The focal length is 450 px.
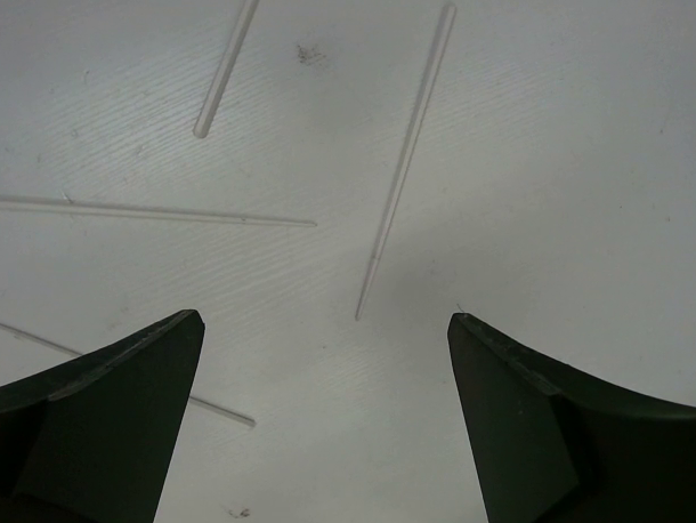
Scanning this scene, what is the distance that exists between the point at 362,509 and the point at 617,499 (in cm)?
35.7

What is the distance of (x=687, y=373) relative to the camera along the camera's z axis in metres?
0.383

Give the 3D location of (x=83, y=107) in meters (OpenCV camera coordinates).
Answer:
(-0.177, -0.103, 0.295)

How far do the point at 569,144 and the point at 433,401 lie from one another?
0.225 m

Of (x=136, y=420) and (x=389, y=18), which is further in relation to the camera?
(x=389, y=18)

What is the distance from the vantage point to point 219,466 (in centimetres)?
35.1

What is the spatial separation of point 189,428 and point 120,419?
0.275 meters

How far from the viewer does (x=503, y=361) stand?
101 mm

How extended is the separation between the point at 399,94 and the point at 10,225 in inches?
11.26

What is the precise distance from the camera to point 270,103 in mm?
308

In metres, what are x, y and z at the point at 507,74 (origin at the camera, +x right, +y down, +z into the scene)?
(0.114, -0.134, 0.322)

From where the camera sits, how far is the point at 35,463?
2.71 inches

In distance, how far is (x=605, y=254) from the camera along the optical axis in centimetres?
35.5

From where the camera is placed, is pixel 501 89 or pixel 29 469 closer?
pixel 29 469

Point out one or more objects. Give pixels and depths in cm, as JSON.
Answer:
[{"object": "chopsticks", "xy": [409, 149], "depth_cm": 32.1}]

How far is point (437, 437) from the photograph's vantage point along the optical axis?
36.8 cm

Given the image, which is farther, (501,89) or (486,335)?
(501,89)

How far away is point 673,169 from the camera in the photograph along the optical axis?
1.145 feet
